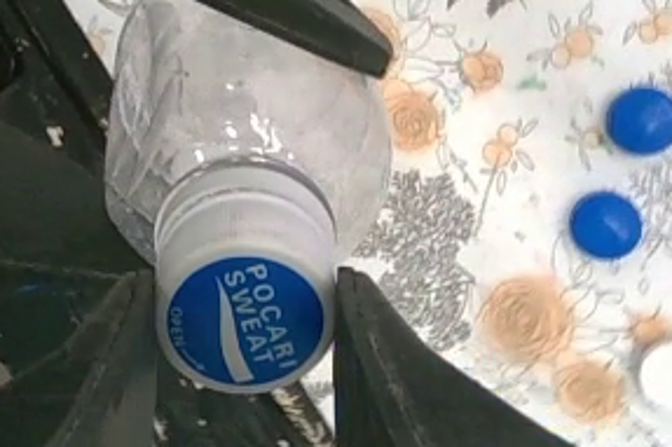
Suppose a laser rangefinder on the camera measures both. Which reflection returns later, the blue cap located at (x=602, y=221) or the bottle located at (x=249, y=150)?
The blue cap.
Suppose the picture is spun 180°: on which side of the blue cap located at (x=602, y=221) does the bottle located at (x=249, y=150) land, right or left?
Right.
Which side, left or right, should the arm veer to avoid clipping the blue cap located at (x=602, y=221)?
Left.
If the photo were read like a map with north at the top, which of the bottle located at (x=249, y=150) or the blue cap located at (x=602, y=221) would be further south?
The blue cap.
Would the lens need a shorter focus distance for the white cap located at (x=244, y=232) than for the blue cap located at (x=602, y=221)?
Yes.
